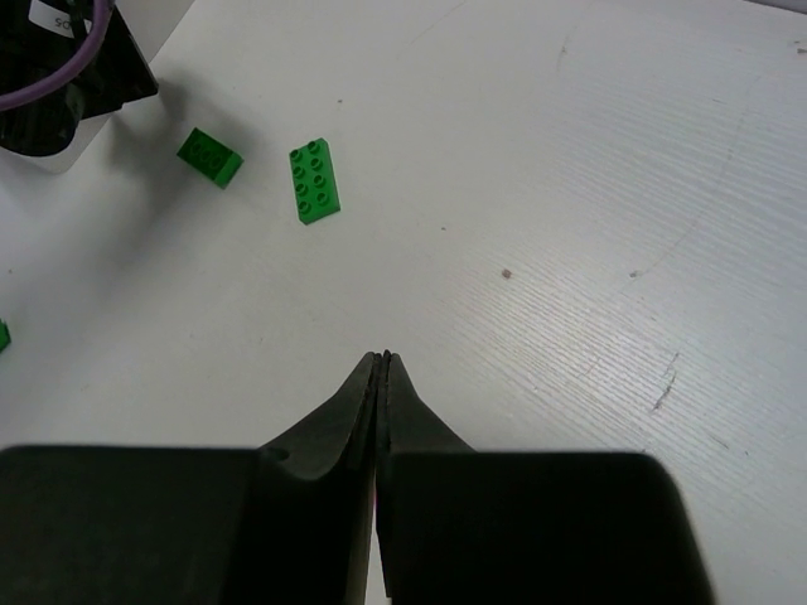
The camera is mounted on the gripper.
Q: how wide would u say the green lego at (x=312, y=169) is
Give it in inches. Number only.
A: 1.3
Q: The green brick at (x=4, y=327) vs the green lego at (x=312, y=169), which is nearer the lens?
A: green lego
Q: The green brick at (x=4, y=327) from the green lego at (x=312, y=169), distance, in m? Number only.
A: 0.375
